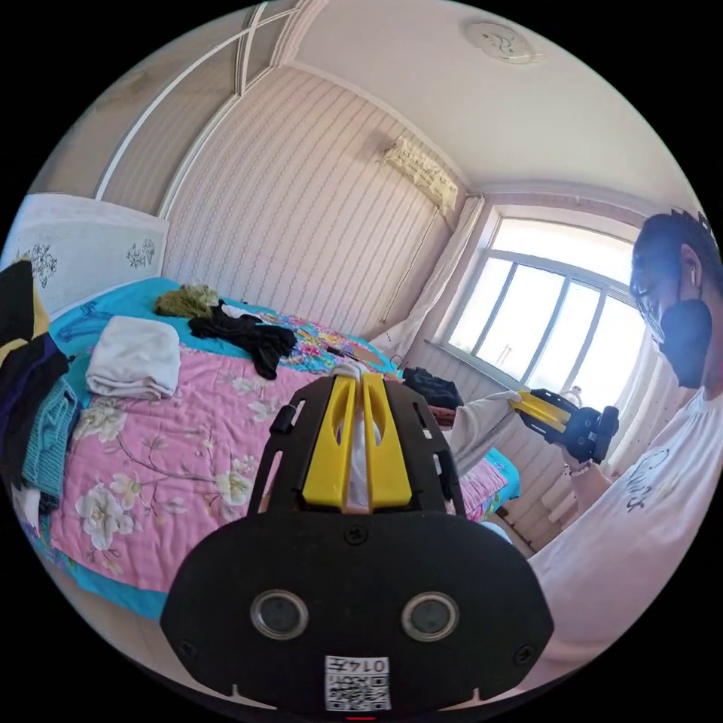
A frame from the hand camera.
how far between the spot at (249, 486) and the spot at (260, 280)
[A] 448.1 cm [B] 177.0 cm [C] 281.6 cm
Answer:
B
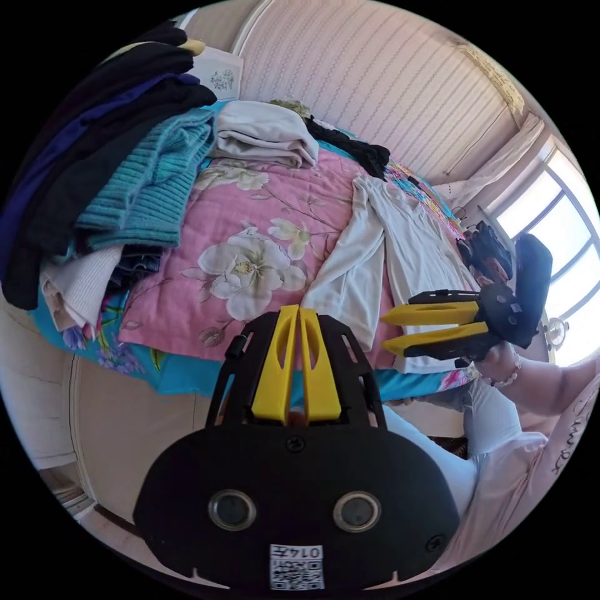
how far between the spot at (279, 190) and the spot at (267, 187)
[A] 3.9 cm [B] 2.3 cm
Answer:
B
